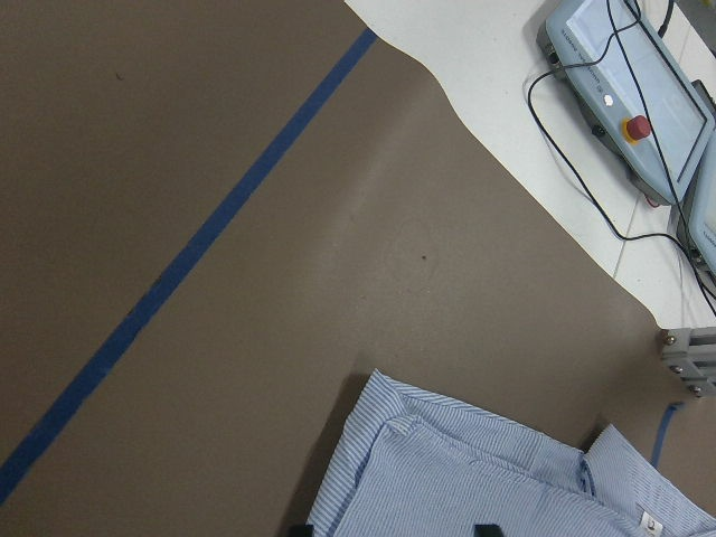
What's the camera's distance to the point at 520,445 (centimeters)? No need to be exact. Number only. 37
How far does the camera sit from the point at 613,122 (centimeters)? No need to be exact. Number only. 65
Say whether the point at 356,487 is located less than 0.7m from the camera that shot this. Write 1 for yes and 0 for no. 1
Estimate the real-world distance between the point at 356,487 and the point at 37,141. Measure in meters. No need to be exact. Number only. 0.25
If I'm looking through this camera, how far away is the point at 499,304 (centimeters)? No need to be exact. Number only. 38
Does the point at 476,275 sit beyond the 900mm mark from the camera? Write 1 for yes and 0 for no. 0
